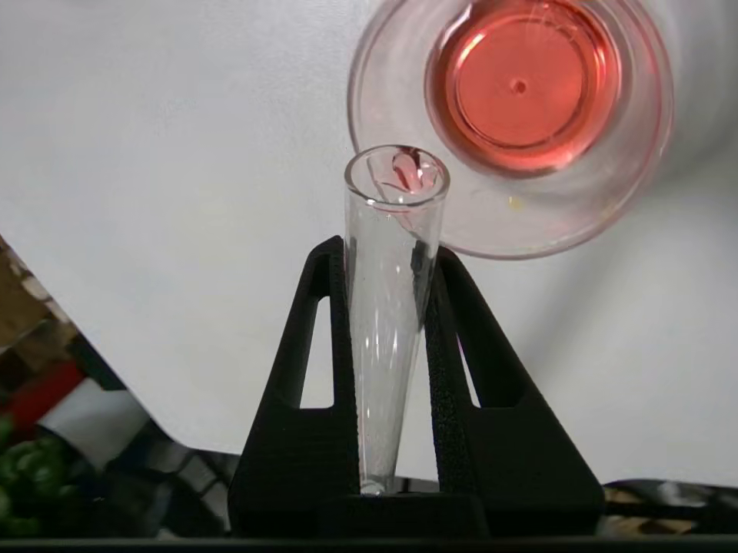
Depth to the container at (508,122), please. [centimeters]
About 18.0 cm.
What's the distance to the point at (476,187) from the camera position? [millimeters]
About 202 mm.
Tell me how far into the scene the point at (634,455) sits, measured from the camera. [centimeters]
About 24.6 cm.
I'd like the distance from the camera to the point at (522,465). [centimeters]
About 7.3 cm.
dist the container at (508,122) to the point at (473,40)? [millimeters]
About 31 mm.
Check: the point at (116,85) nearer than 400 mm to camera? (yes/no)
Yes.
